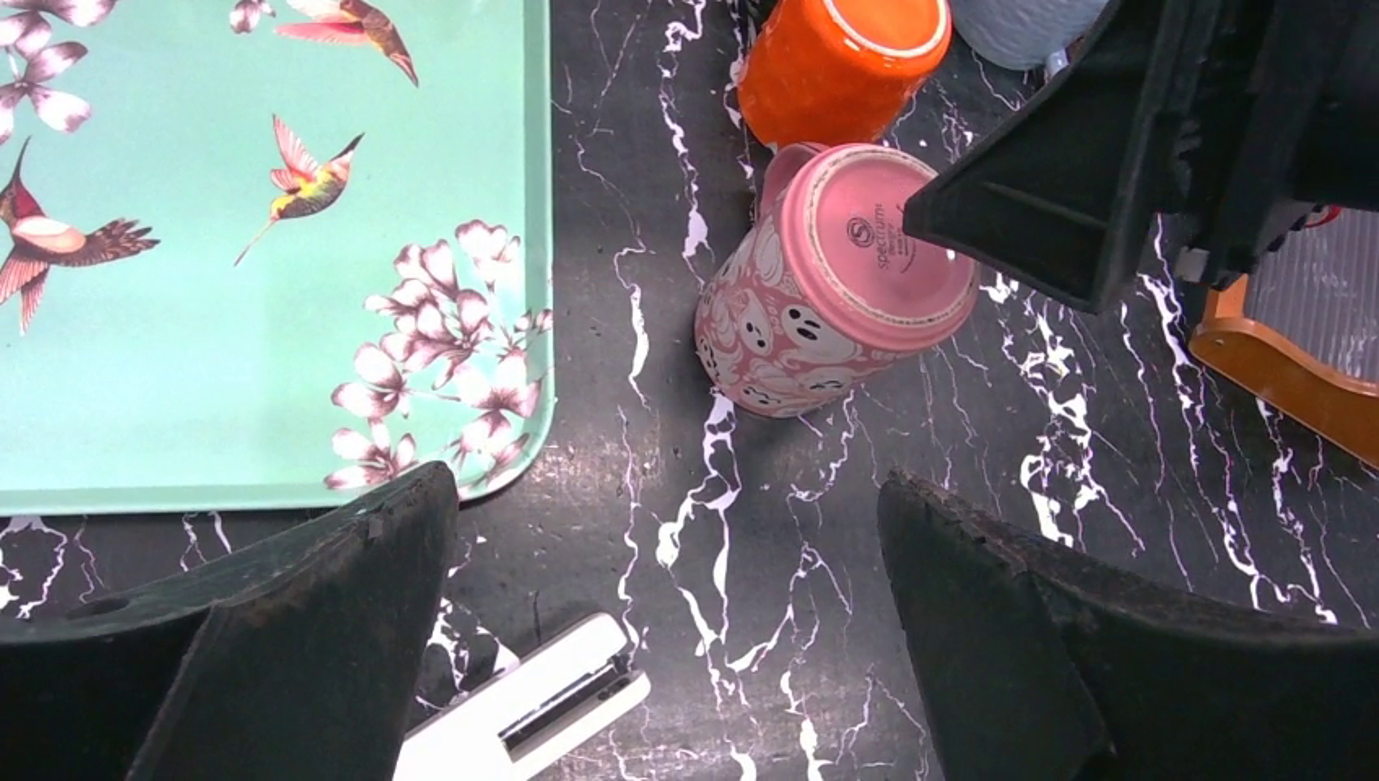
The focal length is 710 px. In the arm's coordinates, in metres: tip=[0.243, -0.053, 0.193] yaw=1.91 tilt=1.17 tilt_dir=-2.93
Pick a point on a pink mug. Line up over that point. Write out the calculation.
Pink mug: pixel (835, 293)
Going straight down, the gripper lands at: (557, 540)
Offset right in the picture ≈ 0.079 m
Offset up in the picture ≈ 0.079 m
Picture right, in the arm's axes = (cos(yaw), sin(yaw)) = (cos(1.91), sin(1.91)) = (-0.333, 0.943)
Picture up, in the arm's axes = (-sin(yaw), cos(yaw)) = (-0.943, -0.333)
Move = offset right × picture right + offset up × picture up = 0.079 × (-0.333, 0.943) + 0.079 × (-0.943, -0.333) = (-0.101, 0.048) m
Goal = tip + move = (0.243, -0.053) + (-0.101, 0.048) = (0.142, -0.005) m
Distance to move = √((-0.101)² + 0.048²) = 0.112 m
Lined up before moving (within 0.02 m)? 0.112 ≥ 0.02, so no
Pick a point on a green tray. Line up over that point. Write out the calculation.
Green tray: pixel (221, 386)
Going straight down, the gripper lands at: (557, 540)
Offset right in the picture ≈ -0.144 m
Offset up in the picture ≈ 0.059 m
Picture right, in the arm's axes = (cos(yaw), sin(yaw)) = (cos(1.91), sin(1.91)) = (-0.333, 0.943)
Picture up, in the arm's axes = (-sin(yaw), cos(yaw)) = (-0.943, -0.333)
Move = offset right × picture right + offset up × picture up = -0.144 × (-0.333, 0.943) + 0.059 × (-0.943, -0.333) = (-0.008, -0.155) m
Goal = tip + move = (0.243, -0.053) + (-0.008, -0.155) = (0.235, -0.208) m
Distance to move = √((-0.008)² + (-0.155)²) = 0.155 m
Lined up before moving (within 0.02 m)? 0.155 ≥ 0.02, so no
